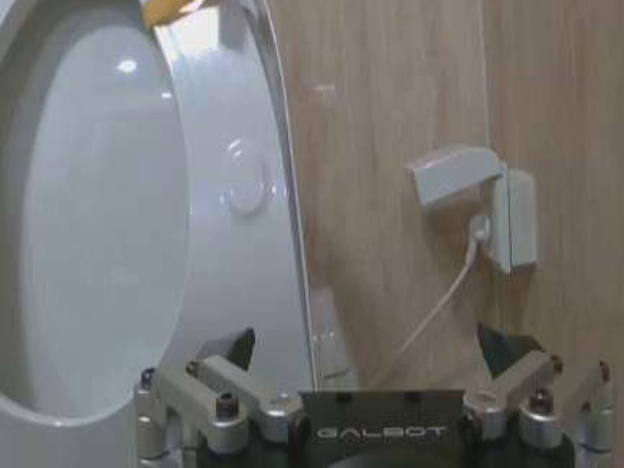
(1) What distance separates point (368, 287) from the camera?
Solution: 25 inches
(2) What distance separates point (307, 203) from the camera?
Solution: 25 inches
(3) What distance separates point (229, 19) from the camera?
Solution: 16 inches
